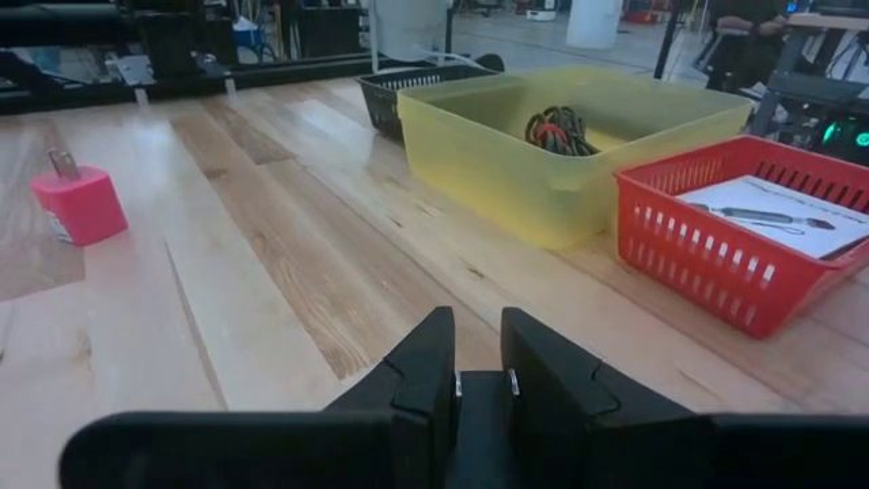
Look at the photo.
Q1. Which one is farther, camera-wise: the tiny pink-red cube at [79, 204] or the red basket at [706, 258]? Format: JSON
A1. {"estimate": "tiny pink-red cube"}

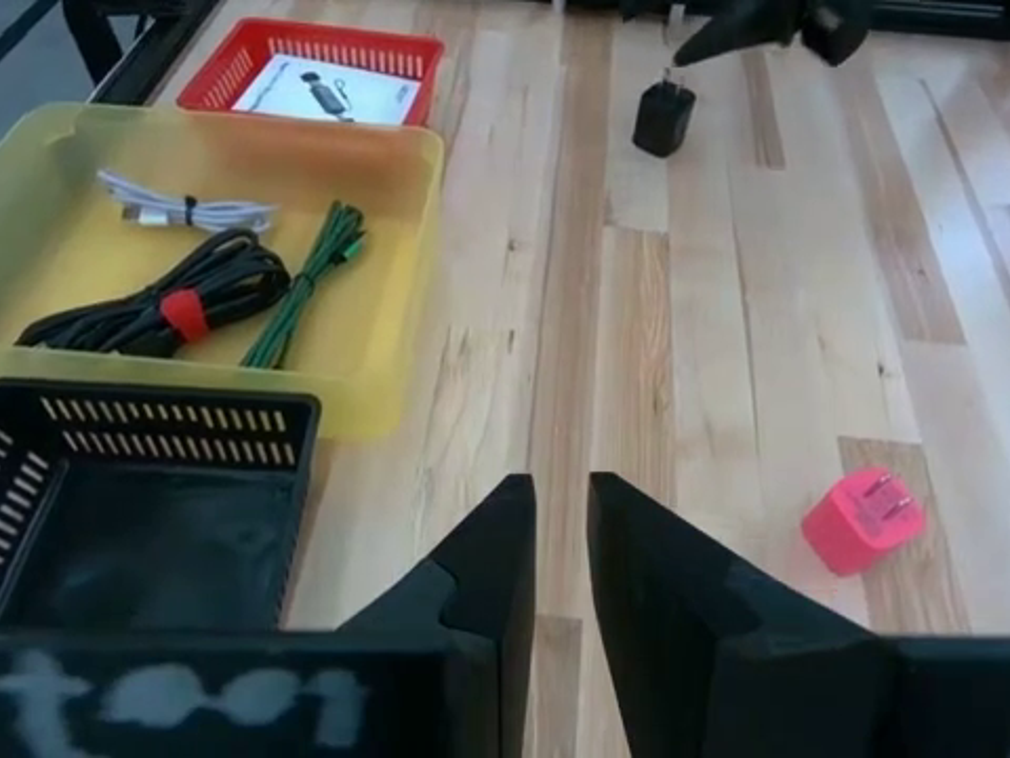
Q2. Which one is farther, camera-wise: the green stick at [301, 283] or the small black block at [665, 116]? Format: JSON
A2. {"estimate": "small black block"}

